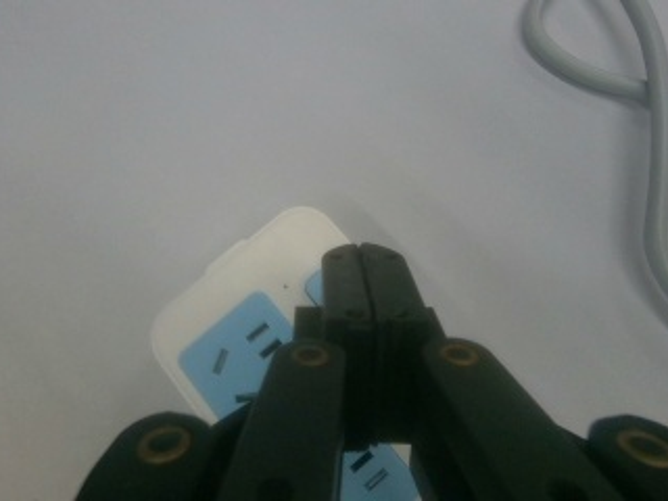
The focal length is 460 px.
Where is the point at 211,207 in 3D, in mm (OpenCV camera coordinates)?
(-49, -17, 179)

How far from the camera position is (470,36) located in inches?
7.60

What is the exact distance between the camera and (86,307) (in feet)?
0.56

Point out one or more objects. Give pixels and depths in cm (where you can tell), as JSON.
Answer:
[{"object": "power strip", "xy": [224, 318], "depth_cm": 14.1}, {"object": "grey cable", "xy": [656, 157]}]

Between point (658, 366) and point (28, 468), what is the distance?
230mm

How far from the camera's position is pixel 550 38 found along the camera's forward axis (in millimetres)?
188

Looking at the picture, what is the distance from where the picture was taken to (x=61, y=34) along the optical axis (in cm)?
19.6

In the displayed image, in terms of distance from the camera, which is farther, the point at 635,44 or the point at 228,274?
the point at 635,44

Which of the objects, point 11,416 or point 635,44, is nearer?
point 11,416

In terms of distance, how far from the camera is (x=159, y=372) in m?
0.17

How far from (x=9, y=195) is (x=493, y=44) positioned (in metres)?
0.21

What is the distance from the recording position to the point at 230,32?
19.5 centimetres

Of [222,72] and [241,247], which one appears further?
[222,72]

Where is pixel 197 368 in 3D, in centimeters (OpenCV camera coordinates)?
(-4.2, 3.6, 13.8)

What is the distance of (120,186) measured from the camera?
18.1cm

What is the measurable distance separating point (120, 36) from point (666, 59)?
0.740 feet

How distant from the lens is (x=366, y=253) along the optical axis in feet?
0.40

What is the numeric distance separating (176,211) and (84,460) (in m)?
0.10
